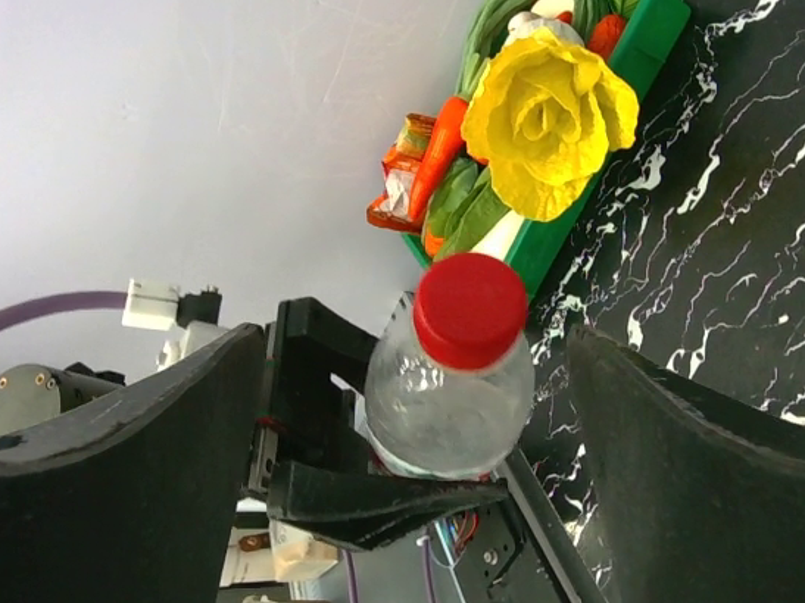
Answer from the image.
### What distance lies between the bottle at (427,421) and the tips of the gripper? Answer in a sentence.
From the fingertips, the distance to the bottle comes to 6.9 centimetres.

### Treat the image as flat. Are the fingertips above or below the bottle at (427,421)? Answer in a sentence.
In the image, the fingertips are above the bottle at (427,421).

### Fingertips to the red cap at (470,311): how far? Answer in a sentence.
Measured at the fingertips, my distance to the red cap at (470,311) is 1.6 centimetres.

